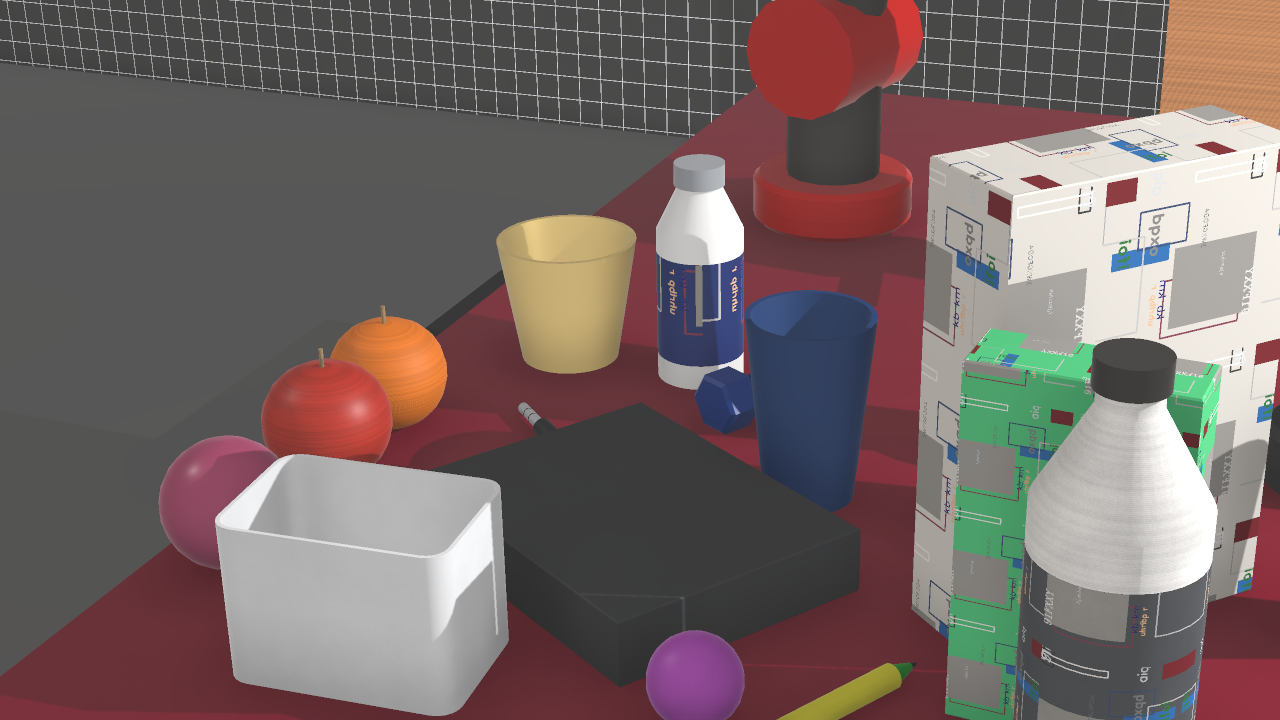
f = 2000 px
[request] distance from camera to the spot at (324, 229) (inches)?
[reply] 156.6 inches.
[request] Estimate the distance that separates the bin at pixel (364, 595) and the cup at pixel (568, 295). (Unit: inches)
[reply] 14.0 inches.
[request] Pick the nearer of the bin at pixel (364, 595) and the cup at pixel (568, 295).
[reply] The bin.
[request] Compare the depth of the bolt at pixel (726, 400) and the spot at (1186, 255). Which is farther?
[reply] The bolt at pixel (726, 400).
